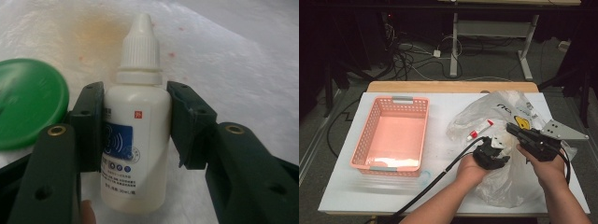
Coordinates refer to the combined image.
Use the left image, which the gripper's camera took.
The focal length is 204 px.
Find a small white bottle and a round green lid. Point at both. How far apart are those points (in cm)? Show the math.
Small white bottle: pixel (137, 140), depth ≈ 7.9 cm
Round green lid: pixel (10, 102), depth ≈ 7.2 cm
Gap across the image ≈ 4.8 cm
Depth gap = 7.9 − 7.2 = 0.7 cm
Straight-line distance = √(gap across the image² + depth gap²) = √(4.8² + 0.7²) = 4.9 cm
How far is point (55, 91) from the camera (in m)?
0.076
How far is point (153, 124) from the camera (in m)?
0.078
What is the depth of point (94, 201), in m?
0.103
